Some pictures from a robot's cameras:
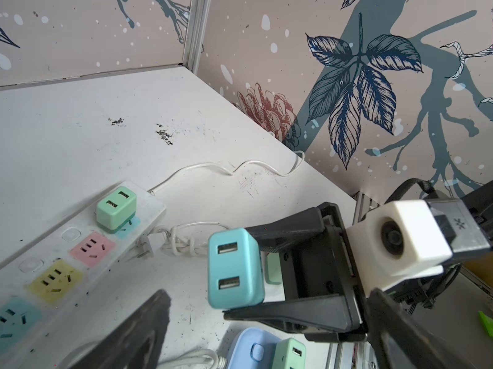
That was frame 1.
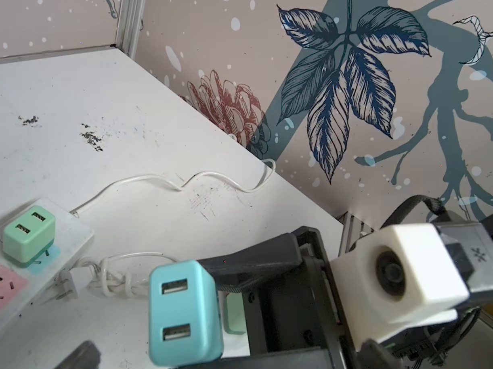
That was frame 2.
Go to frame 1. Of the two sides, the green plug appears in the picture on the left.
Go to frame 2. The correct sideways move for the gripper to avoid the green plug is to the right.
